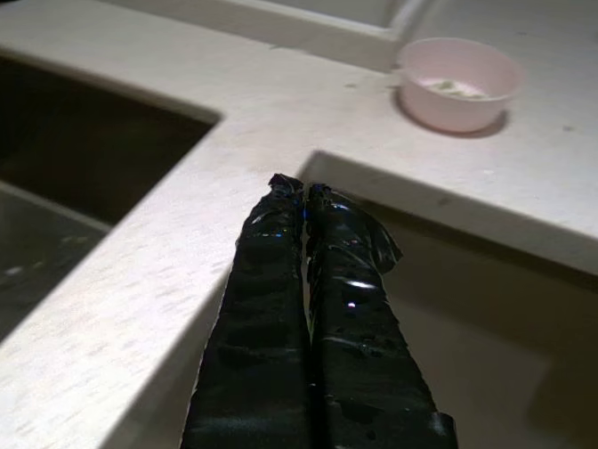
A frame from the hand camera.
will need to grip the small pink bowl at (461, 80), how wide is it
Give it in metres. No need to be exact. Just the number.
0.12
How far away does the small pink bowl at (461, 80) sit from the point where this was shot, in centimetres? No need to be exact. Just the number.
63
